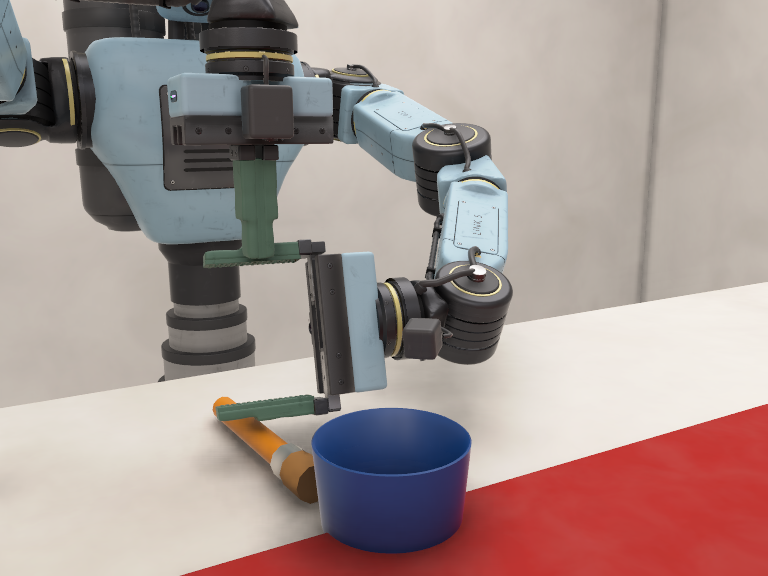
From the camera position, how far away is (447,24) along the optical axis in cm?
232.5

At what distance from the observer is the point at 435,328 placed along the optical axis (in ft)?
1.657

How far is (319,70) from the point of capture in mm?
1058

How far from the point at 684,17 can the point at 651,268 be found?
985 millimetres

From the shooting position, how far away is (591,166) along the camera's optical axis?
274.4cm

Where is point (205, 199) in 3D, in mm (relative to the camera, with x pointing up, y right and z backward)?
(122, -245, -968)

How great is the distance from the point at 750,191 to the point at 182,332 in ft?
7.300

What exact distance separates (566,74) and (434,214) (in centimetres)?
197.5

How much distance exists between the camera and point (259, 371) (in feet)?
2.440

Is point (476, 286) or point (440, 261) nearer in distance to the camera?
point (476, 286)

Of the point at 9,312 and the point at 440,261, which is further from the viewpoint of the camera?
the point at 9,312

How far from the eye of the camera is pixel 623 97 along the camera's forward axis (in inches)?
108.50

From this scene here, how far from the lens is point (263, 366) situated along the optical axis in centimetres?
75.9

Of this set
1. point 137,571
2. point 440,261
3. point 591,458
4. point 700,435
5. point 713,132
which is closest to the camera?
point 137,571

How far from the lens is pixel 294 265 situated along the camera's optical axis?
87.64 inches

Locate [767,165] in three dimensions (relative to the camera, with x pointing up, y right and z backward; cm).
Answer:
(42.7, 133.7, -245.5)

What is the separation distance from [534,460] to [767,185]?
2334 mm

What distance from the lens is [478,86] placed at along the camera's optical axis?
2.428 m

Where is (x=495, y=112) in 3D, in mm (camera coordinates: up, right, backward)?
(618, 393, -2482)

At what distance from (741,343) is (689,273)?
6.918 ft

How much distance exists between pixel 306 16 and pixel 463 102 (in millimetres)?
619

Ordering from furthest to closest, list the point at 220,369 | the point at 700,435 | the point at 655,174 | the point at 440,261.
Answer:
the point at 655,174 → the point at 220,369 → the point at 440,261 → the point at 700,435
